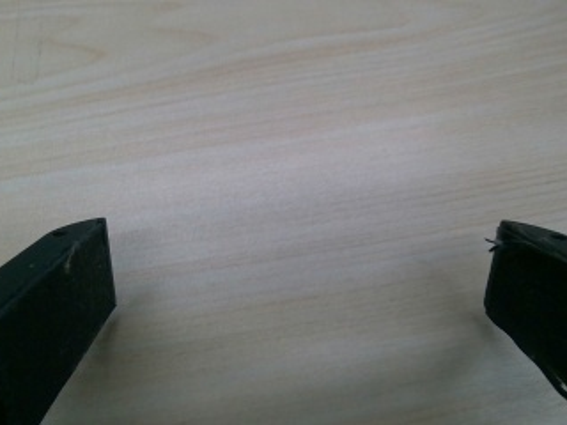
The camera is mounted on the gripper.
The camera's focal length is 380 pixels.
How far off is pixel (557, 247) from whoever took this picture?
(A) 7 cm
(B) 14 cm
(A)
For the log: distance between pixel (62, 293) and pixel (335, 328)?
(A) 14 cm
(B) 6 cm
(B)
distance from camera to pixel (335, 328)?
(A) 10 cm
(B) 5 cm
(A)
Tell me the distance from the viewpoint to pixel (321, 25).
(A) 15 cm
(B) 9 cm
(A)
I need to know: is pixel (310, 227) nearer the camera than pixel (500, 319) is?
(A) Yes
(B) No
(B)
